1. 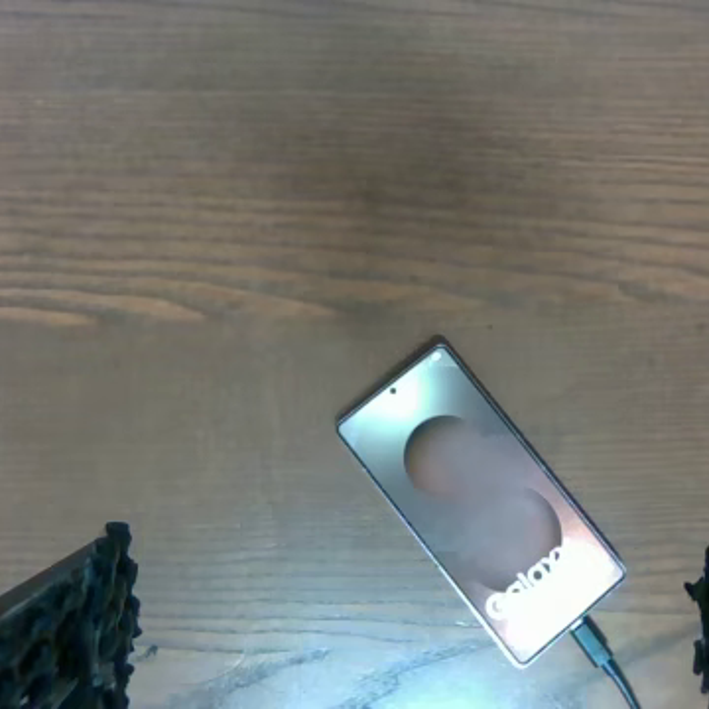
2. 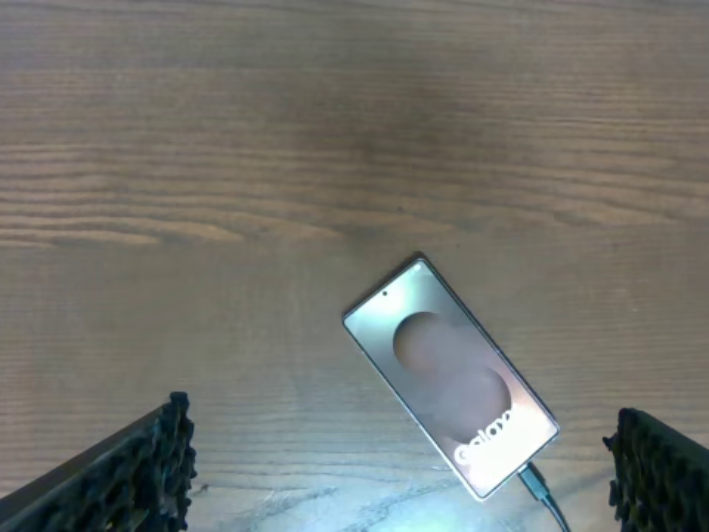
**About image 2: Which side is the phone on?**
right

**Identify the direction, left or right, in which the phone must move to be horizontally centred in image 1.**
left

